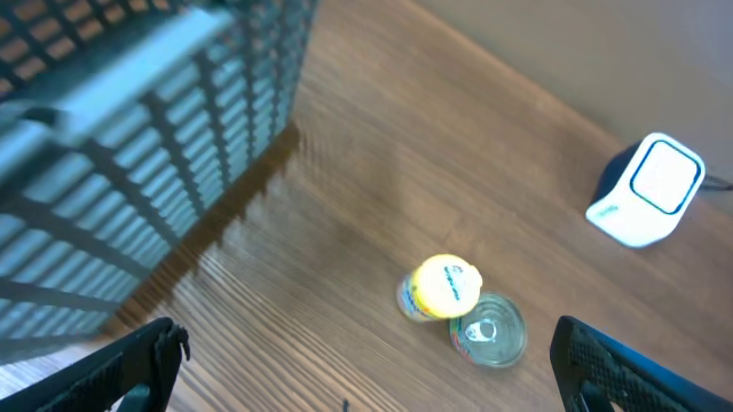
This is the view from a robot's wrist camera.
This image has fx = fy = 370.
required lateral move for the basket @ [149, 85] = left
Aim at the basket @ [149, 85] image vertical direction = up
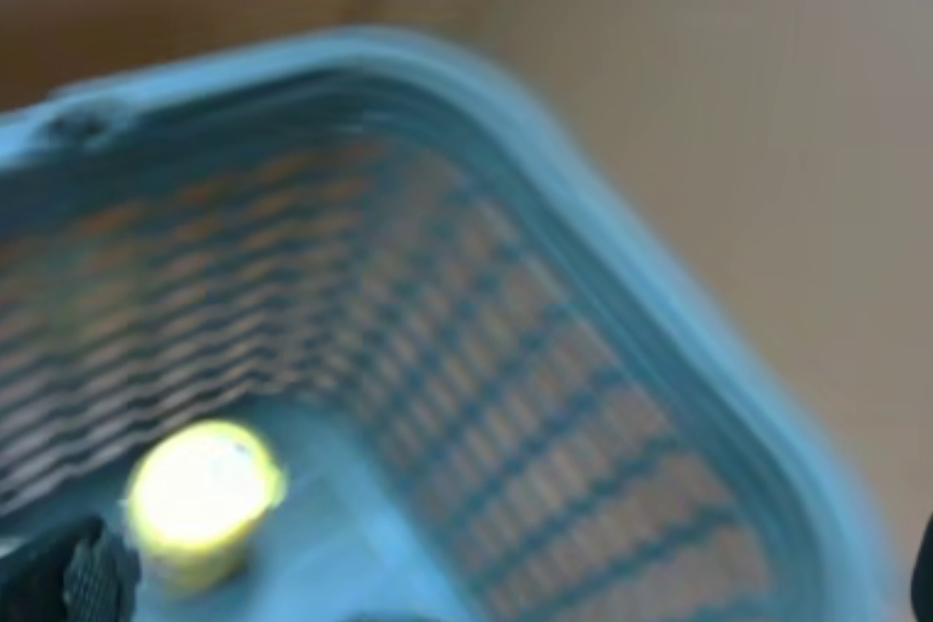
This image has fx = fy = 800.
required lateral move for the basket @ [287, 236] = left
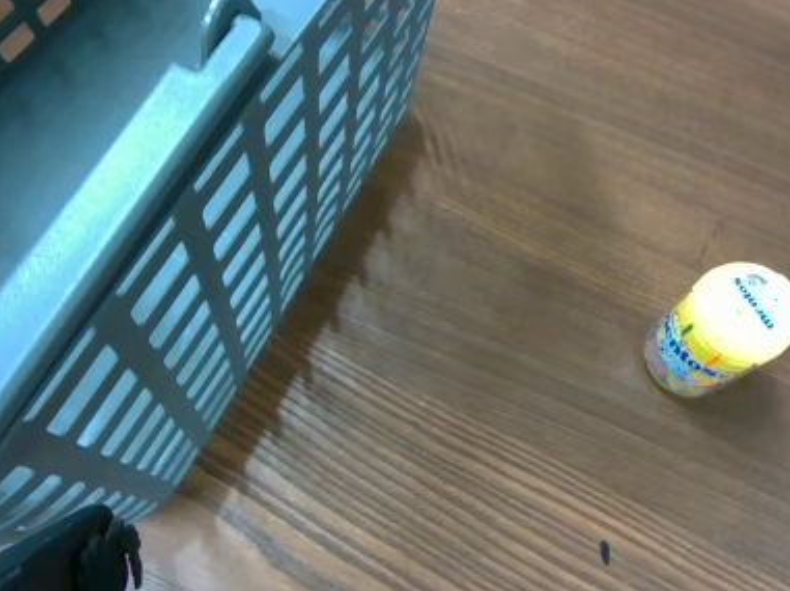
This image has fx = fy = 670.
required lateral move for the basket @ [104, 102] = left
